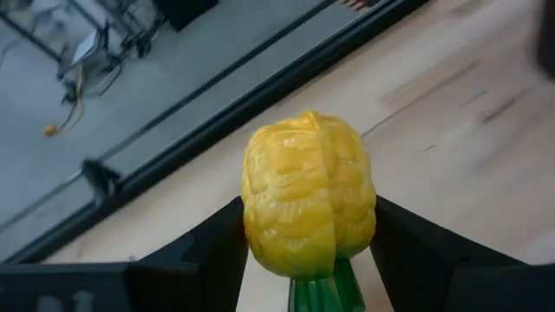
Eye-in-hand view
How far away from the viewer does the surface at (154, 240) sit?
28.1 cm.
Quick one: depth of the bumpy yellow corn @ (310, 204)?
8.3 cm.
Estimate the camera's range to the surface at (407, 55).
28.0 cm.
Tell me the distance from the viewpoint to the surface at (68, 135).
228.6 cm.
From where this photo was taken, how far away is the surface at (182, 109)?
190.7 cm.
